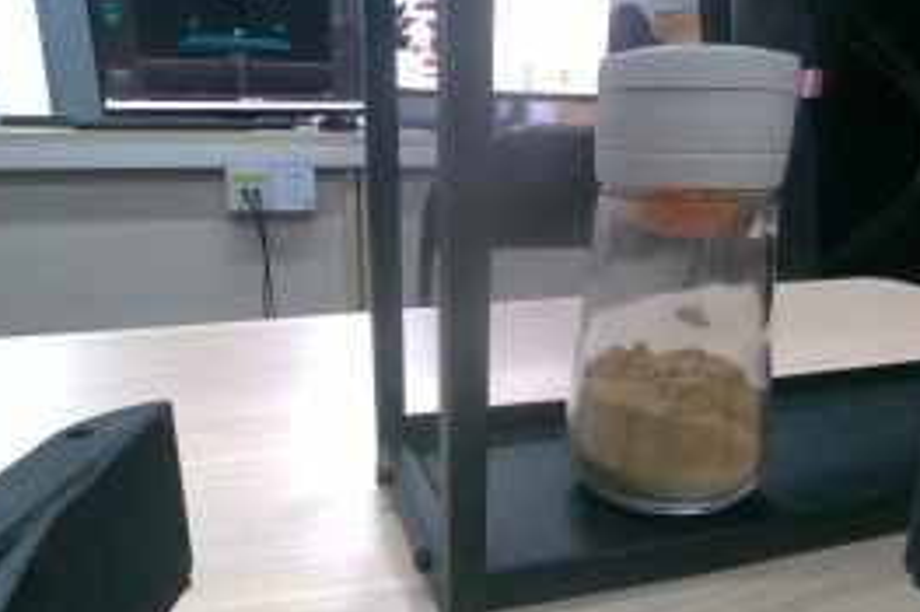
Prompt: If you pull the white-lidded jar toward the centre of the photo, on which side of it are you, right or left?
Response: left

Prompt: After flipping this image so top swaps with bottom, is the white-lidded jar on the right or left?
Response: right

